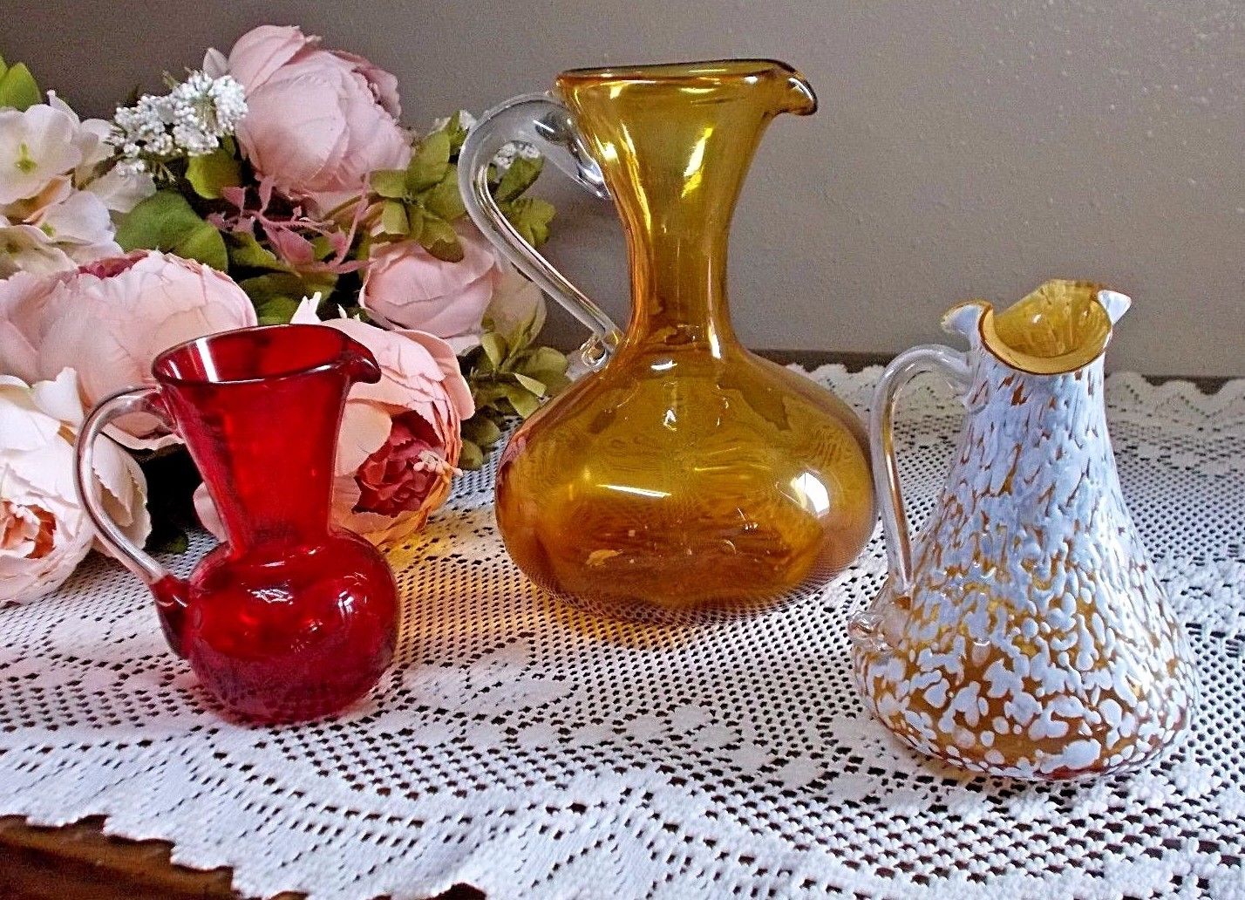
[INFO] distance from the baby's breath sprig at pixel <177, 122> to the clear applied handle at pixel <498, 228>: 14 cm
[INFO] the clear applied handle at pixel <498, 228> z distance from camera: 57 cm
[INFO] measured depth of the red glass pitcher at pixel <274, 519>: 50 cm
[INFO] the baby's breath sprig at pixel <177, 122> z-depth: 63 cm
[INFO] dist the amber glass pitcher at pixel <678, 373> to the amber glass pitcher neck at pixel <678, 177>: 6 cm
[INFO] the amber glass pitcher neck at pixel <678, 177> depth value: 53 cm
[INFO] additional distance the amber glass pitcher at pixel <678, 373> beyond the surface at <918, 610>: 9 cm
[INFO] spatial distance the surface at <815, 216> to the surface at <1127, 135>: 12 cm
